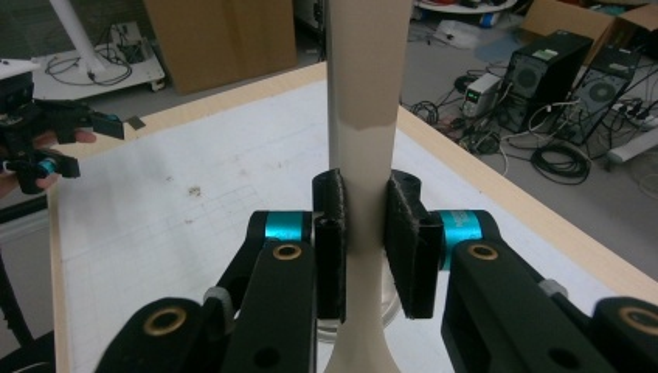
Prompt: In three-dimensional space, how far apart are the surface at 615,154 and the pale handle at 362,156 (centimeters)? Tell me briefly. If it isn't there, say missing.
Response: 175.7 cm or so.

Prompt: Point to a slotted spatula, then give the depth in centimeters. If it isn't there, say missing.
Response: missing

